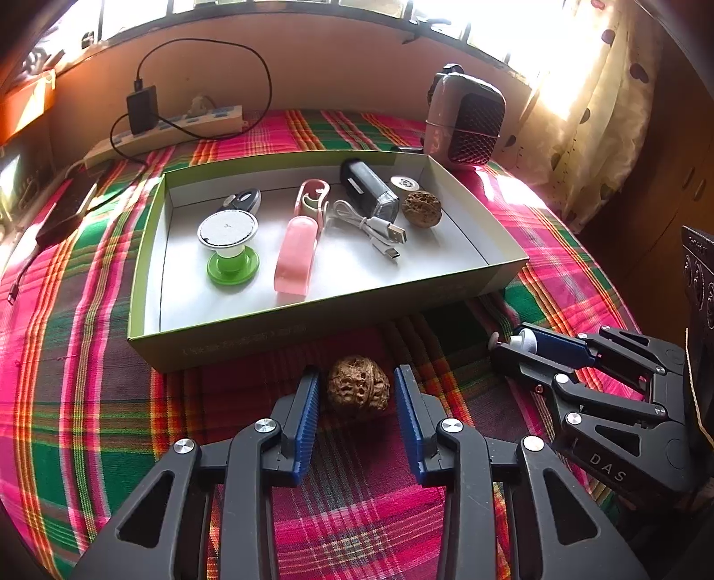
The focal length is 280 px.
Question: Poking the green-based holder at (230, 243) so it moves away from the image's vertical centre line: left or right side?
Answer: right

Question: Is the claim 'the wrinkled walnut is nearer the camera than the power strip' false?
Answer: no

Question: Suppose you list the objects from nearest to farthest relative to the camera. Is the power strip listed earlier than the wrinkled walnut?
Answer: no

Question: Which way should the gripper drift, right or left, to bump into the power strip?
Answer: left

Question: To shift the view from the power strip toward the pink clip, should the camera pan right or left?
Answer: right

